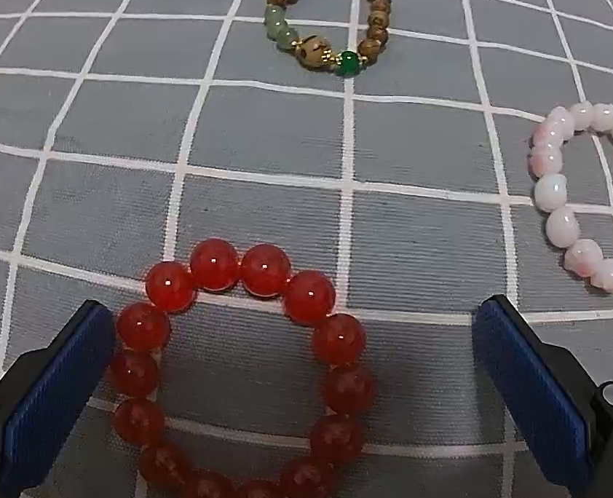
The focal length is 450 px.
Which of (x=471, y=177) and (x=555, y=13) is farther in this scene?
(x=555, y=13)

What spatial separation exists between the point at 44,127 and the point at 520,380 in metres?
0.16

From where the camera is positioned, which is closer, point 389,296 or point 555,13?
point 389,296

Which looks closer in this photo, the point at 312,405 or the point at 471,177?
the point at 312,405

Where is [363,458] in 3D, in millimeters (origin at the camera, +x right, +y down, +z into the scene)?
(15, 55, 108)

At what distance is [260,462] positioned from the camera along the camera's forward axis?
10.7 centimetres

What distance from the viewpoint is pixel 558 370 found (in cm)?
7.9

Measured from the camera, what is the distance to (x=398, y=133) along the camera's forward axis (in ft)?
0.46

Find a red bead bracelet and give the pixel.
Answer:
[214, 262]

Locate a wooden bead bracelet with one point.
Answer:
(381, 4)

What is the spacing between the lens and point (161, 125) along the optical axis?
0.14m

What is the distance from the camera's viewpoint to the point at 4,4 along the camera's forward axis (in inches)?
6.30

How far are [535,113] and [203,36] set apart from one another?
0.427ft

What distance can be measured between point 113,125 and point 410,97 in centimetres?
10.3

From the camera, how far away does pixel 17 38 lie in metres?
0.15

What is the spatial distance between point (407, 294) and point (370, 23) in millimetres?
101

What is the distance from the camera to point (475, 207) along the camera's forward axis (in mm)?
130

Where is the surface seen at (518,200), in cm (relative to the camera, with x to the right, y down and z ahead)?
(6.8, -1.4, 13.2)

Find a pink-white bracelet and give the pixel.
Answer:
(551, 185)

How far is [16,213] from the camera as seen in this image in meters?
0.12
